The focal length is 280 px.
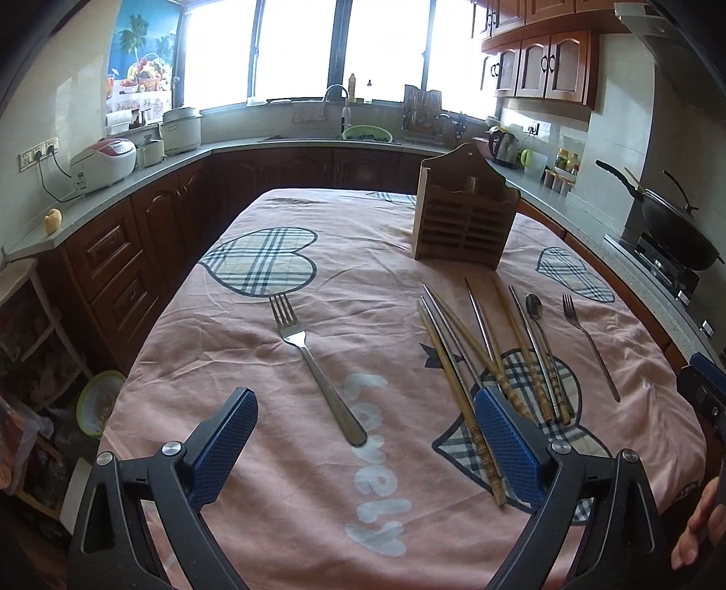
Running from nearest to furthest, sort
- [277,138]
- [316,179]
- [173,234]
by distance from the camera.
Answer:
[173,234] < [316,179] < [277,138]

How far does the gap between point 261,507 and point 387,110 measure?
6.893 feet

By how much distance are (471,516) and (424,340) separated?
0.211m

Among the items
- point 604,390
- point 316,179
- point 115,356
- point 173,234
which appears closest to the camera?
point 604,390

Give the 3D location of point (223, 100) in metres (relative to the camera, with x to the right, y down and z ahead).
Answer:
(-1.050, -1.594, 1.528)

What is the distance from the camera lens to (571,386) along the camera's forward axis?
0.964 feet

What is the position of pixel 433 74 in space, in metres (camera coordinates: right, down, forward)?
(0.510, -1.766, 1.540)

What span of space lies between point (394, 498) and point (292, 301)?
0.274 meters

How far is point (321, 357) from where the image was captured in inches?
12.21

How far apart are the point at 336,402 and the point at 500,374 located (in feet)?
0.605

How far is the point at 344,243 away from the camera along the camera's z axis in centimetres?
52.1

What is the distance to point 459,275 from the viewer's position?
0.462 m

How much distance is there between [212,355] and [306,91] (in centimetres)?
208.8

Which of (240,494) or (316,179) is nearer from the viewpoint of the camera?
(240,494)

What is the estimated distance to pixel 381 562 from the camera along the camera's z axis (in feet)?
0.500

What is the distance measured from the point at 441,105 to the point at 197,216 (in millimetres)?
1666

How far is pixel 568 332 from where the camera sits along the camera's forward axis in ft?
1.233

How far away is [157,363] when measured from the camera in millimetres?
271

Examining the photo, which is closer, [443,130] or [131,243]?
[131,243]

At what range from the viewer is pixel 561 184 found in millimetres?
1050

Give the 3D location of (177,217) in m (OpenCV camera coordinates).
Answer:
(-0.833, -0.433, 1.048)

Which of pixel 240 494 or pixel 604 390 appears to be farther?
pixel 604 390

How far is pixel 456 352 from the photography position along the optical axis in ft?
1.074
